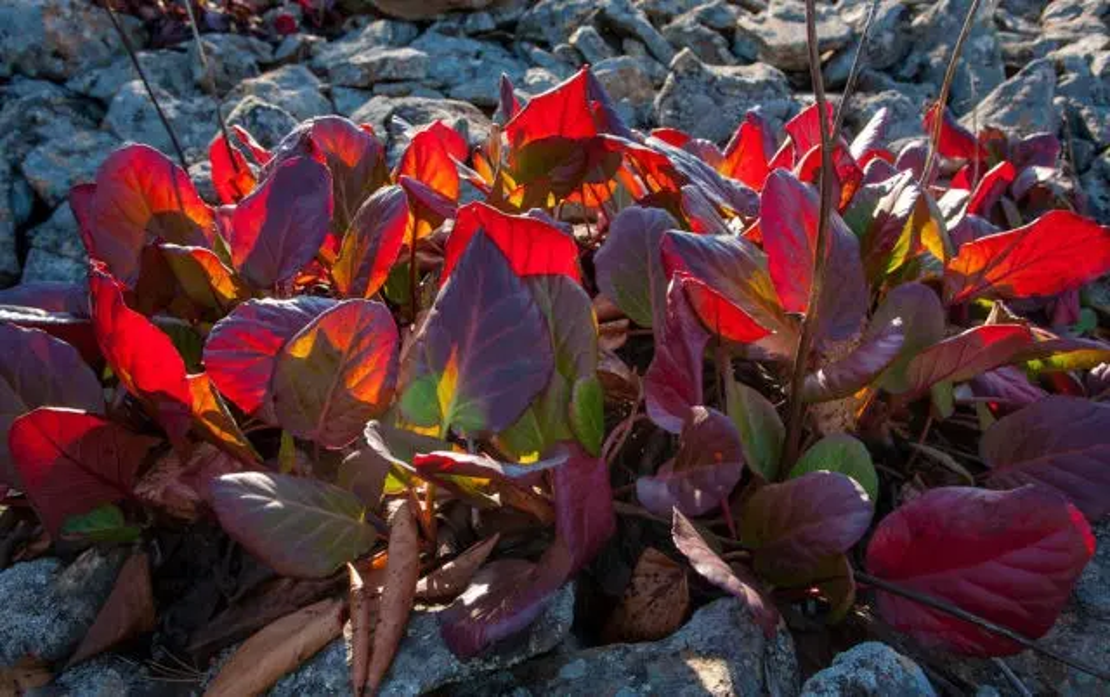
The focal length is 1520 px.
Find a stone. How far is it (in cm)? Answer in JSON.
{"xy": [720, 97], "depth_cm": 184.9}
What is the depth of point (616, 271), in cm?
101.5
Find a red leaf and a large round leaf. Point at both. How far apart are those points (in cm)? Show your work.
Red leaf: pixel (980, 564), depth ≈ 88.8 cm
Large round leaf: pixel (292, 521), depth ≈ 88.6 cm
Gap in the image plane ≈ 40.3 cm
Depth gap = 88.8 - 88.6 = 0.2 cm
Total distance = √(gap in the image plane² + depth gap²) = √(40.3² + 0.2²) = 40.3 cm
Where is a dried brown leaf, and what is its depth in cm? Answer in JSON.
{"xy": [396, 593], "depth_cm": 90.4}
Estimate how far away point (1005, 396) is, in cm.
104.6
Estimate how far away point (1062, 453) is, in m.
0.98
